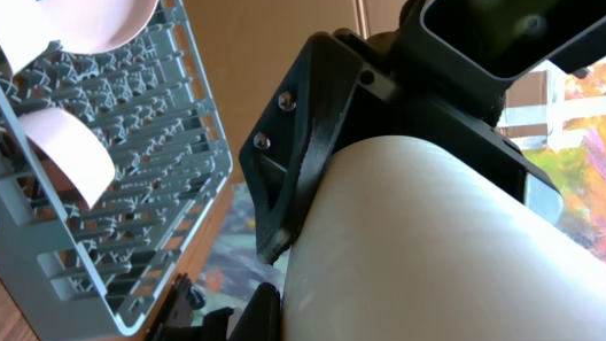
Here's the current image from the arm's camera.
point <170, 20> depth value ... 70 centimetres
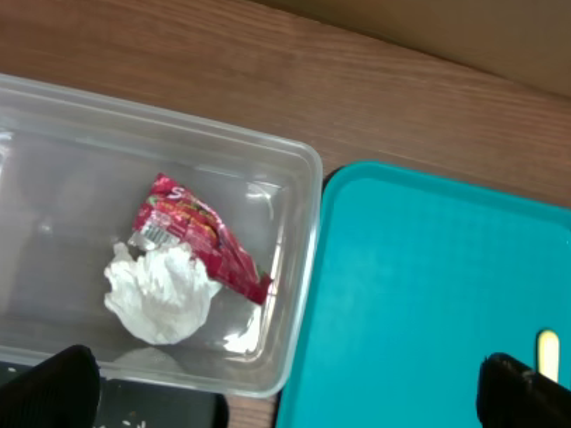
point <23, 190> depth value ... 40 centimetres
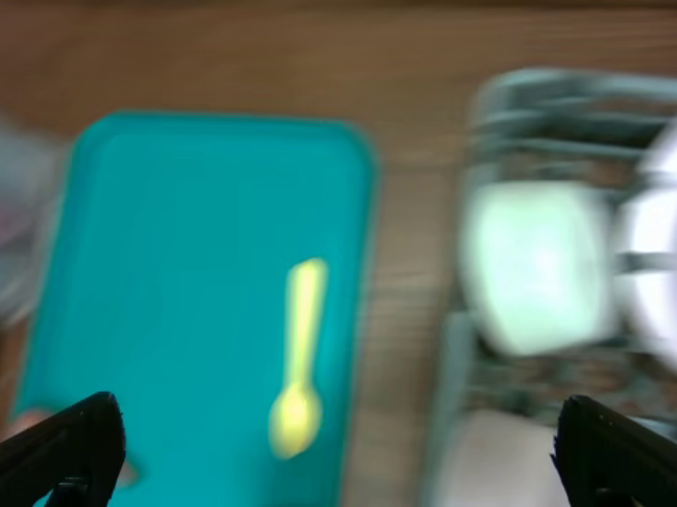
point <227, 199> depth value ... 43 centimetres
